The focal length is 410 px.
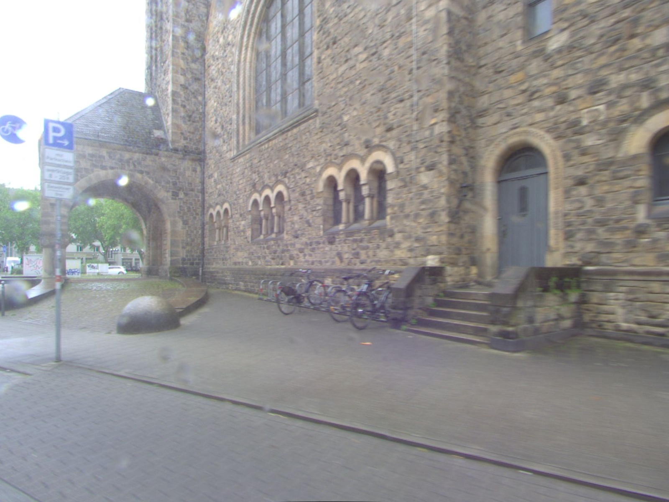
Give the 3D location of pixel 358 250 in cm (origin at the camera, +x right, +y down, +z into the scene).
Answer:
(66, -1, 1110)

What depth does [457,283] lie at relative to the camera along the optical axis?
887 cm

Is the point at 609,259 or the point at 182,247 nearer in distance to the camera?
the point at 609,259

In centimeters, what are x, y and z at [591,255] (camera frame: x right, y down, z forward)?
(458, 8, 740)

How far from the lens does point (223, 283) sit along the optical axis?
751 inches

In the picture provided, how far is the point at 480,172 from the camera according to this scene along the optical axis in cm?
931

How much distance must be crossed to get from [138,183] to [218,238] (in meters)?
4.67

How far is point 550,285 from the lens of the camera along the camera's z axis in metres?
6.69

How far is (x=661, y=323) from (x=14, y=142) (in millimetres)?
10038

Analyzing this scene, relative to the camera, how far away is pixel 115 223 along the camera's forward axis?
6748cm

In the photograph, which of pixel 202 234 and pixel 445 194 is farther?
pixel 202 234

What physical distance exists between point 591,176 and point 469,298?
298 cm

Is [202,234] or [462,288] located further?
[202,234]

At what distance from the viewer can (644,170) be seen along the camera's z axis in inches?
267

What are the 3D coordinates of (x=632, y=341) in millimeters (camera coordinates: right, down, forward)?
(4890, 1423, 6787)

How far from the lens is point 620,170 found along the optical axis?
23.2 feet

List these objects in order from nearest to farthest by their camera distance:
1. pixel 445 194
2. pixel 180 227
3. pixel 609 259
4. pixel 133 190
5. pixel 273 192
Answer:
1. pixel 609 259
2. pixel 445 194
3. pixel 273 192
4. pixel 180 227
5. pixel 133 190

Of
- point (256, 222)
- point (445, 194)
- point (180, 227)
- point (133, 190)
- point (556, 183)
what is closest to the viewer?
point (556, 183)

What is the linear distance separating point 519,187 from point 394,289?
348cm

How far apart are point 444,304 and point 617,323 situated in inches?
112

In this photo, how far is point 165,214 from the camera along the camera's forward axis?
2137 centimetres

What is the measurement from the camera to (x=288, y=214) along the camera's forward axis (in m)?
14.4

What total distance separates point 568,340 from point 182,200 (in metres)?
18.9
